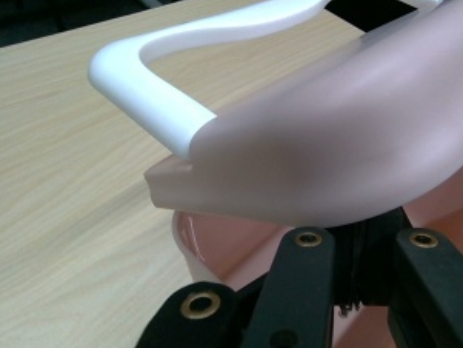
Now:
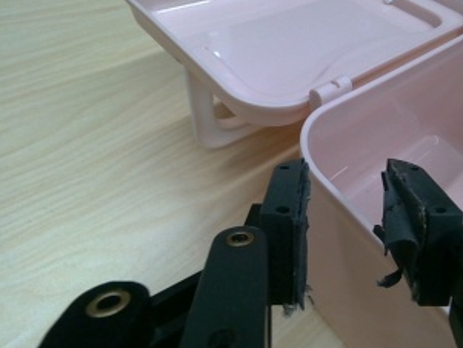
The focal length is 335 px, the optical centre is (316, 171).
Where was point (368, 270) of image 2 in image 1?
hidden
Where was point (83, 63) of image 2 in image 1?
[26, 149]
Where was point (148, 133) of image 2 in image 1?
[87, 206]
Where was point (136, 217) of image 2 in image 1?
[76, 285]
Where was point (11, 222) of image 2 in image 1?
out of view
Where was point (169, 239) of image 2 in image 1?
[107, 300]
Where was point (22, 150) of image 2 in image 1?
out of view
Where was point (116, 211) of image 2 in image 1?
[57, 282]
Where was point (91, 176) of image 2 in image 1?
[34, 253]
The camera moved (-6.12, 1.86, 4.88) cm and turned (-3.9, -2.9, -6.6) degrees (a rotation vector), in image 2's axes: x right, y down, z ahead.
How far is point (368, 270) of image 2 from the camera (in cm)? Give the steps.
Match in image 1: hidden, so can't triangulate
Depth: about 12.0 cm
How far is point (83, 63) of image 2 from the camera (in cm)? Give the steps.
Match in image 1: (26, 149)
Lens distortion: small
Corrected for the turn = (26, 149) rotated by (3.9, 2.9, 6.6) degrees = (57, 96)
Shift in y = 96 - 63 = 33 px
Pixels from centre = 96 - 171 = -75 px
Depth = (focal length * move down - pixels from centre * move ahead) / shift = (335 * 1.86 - (-75) * 4.88) / 33 = (623.1 - (-366)) / 33 = 989.1 / 33 = 30.0 cm
